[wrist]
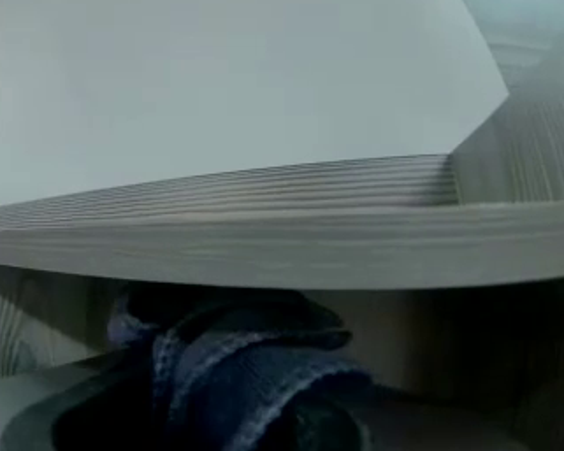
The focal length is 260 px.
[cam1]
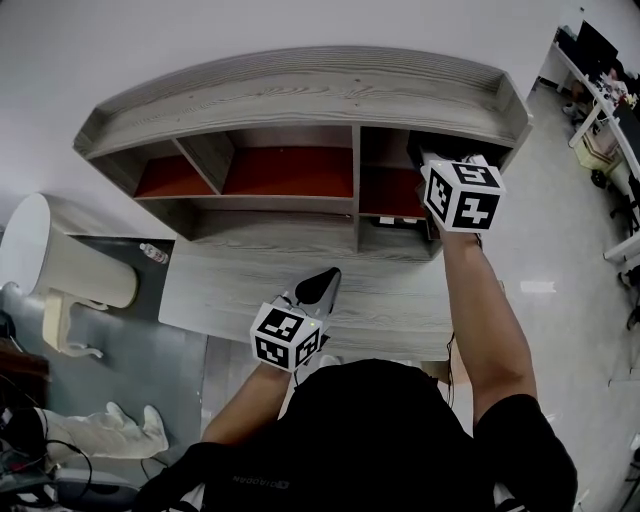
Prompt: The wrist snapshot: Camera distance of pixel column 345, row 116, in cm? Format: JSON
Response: {"estimate_cm": 19.3}

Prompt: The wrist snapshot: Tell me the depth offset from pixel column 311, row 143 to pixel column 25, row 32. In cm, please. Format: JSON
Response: {"estimate_cm": 6.9}

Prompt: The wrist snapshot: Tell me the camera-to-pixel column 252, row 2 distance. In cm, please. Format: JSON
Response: {"estimate_cm": 21.9}

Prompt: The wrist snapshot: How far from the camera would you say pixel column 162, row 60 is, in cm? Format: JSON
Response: {"estimate_cm": 22.3}

